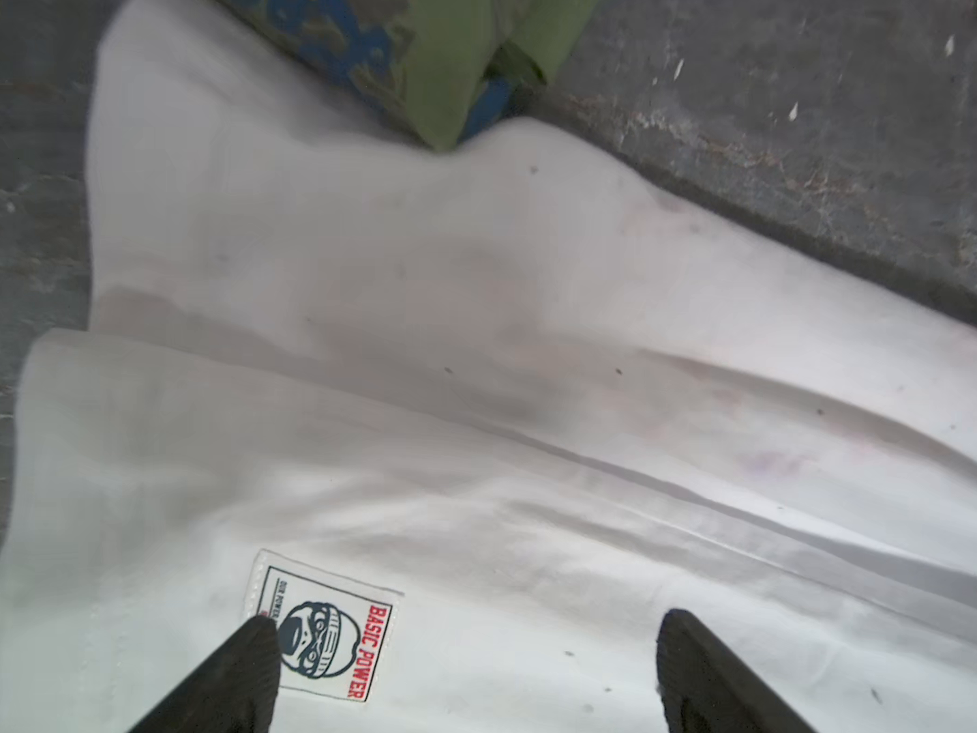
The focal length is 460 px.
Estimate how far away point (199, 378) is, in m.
0.122
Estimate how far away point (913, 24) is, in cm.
14.1
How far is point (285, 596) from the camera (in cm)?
13.2
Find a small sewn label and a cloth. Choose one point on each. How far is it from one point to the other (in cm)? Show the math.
Small sewn label: at (332, 614), depth ≈ 13.5 cm
Cloth: at (468, 378), depth ≈ 13.1 cm
Difference across the image ≈ 7.6 cm
Depth difference = 13.5 − 13.1 = 0.4 cm
Distance = √(difference across the image² + depth difference²) = √(7.6² + 0.4²) = 7.6 cm
